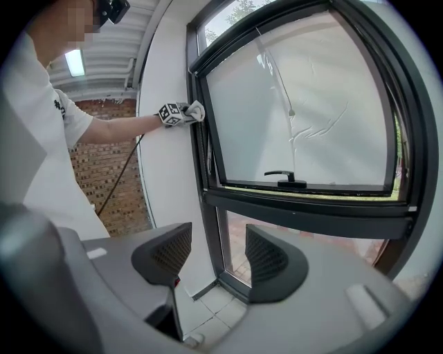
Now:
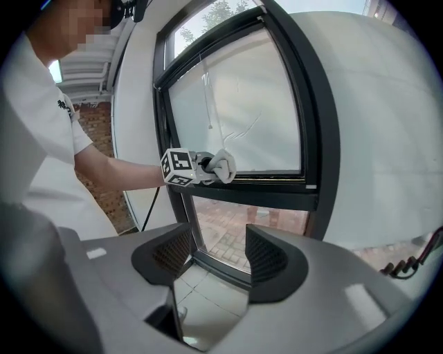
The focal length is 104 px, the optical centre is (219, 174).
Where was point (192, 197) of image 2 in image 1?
[228, 213]
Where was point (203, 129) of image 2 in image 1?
[258, 120]
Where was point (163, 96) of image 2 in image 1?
[199, 82]
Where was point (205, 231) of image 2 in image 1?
[235, 249]
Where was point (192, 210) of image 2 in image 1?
[225, 226]
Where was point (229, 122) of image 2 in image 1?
[302, 112]
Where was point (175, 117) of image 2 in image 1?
[215, 107]
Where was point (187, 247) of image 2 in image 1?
on the gripper
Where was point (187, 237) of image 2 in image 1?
on the gripper
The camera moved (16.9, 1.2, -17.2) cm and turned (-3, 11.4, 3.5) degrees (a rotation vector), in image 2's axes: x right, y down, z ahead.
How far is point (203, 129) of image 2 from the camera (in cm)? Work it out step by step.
Same point in image 1: (258, 120)
Lens distortion: too large to triangulate
Depth by eye ~ 58.5 cm
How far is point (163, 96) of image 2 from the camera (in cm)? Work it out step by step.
Same point in image 1: (199, 82)
Lens distortion: too large to triangulate
Depth by eye ~ 60.4 cm
